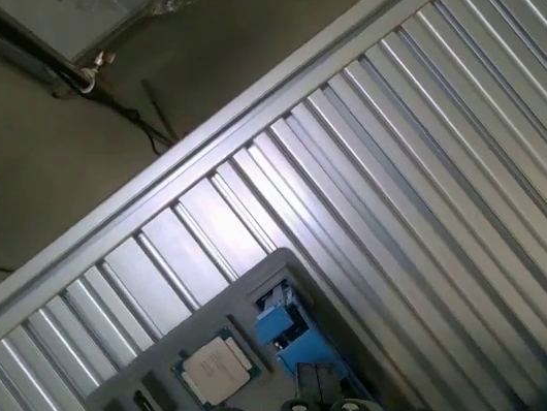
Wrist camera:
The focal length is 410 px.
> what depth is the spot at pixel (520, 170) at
0.331 m.
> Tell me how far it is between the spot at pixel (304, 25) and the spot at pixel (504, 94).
0.972 m.
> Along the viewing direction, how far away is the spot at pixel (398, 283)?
0.327 m.
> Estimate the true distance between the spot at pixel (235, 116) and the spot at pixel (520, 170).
0.241 m.
